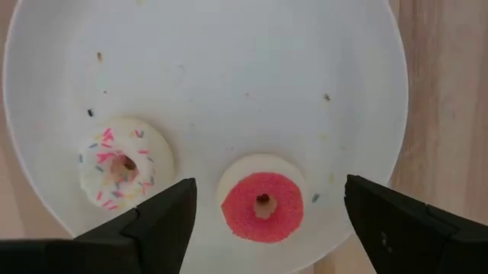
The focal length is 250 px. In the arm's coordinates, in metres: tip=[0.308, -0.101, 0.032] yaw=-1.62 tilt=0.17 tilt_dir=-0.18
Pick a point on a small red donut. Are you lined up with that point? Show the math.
Small red donut: pixel (262, 207)
Where the gripper would land: (266, 174)
Gap right in the picture ≈ -0.002 m
Gap up in the picture ≈ -0.018 m
Picture right, in the arm's axes = (cos(yaw), sin(yaw)) = (cos(-1.62), sin(-1.62)) = (-0.049, -0.999)
Picture up, in the arm's axes = (-sin(yaw), cos(yaw)) = (0.999, -0.049)
Move = gap right × picture right + gap up × picture up = -0.002 × (-0.049, -0.999) + (-0.018) × (0.999, -0.049) = (-0.018, 0.003) m
Target = tip + move = (0.308, -0.101) + (-0.018, 0.003) = (0.290, -0.098) m
Length of the move = √((-0.018)² + 0.003²) = 0.018 m
Lined up (within 0.02 m)? 0.018 < 0.02, so yes
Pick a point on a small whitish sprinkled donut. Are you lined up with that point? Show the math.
Small whitish sprinkled donut: pixel (119, 161)
Where the gripper would land: (266, 174)
Gap right in the picture ≈ -0.076 m
Gap up in the picture ≈ 0.005 m
Picture right, in the arm's axes = (cos(yaw), sin(yaw)) = (cos(-1.62), sin(-1.62)) = (-0.049, -0.999)
Picture up, in the arm's axes = (-sin(yaw), cos(yaw)) = (0.999, -0.049)
Move = gap right × picture right + gap up × picture up = -0.076 × (-0.049, -0.999) + 0.005 × (0.999, -0.049) = (0.009, 0.076) m
Target = tip + move = (0.308, -0.101) + (0.009, 0.076) = (0.317, -0.025) m
Length of the move = √(0.009² + 0.076²) = 0.077 m
Lined up (within 0.02 m)? 0.077 ≥ 0.02, so no
